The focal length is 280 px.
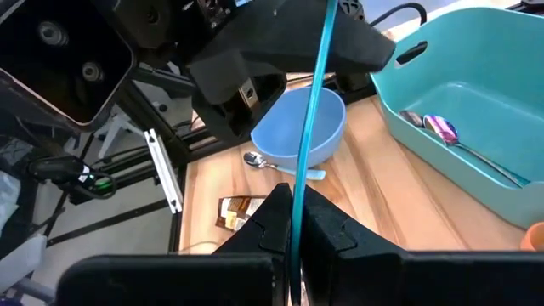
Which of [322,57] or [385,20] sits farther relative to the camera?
[385,20]

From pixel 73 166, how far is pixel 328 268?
0.650m

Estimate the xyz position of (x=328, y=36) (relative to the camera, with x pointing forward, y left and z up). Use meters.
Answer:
(0.082, -0.017, 0.034)

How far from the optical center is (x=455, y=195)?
0.339 m

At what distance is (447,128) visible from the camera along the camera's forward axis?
377mm

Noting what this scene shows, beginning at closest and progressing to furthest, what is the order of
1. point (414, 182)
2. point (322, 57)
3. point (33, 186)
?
point (322, 57) → point (414, 182) → point (33, 186)

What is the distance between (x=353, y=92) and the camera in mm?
497

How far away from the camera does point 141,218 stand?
5.605 feet

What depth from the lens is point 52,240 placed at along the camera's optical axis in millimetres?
1879

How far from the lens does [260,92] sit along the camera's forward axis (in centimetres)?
17.7

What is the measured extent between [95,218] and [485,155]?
7.090ft

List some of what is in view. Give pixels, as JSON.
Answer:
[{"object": "thin teal strip", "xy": [316, 93]}, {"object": "spoon", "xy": [255, 159]}, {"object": "blue bowl", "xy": [298, 125]}]

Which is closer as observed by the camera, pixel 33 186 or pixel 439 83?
pixel 439 83

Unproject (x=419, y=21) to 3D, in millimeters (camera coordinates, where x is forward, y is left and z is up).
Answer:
(590, -321, 278)

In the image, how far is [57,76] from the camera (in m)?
0.094

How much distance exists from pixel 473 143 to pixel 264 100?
0.340 m

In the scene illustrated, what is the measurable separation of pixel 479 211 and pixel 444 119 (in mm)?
134

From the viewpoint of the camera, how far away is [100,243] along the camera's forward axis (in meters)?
1.696
